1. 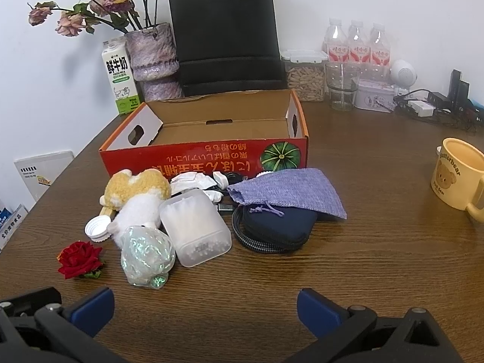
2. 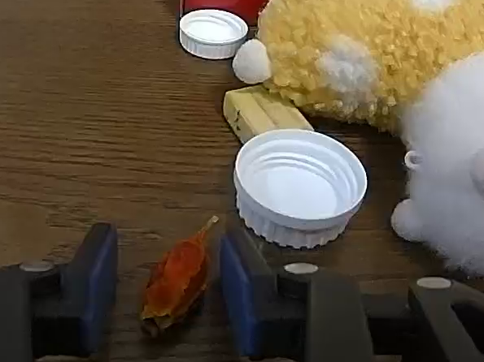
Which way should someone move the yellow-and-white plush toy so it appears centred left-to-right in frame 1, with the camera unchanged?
right
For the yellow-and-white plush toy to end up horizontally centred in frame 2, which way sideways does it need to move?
left
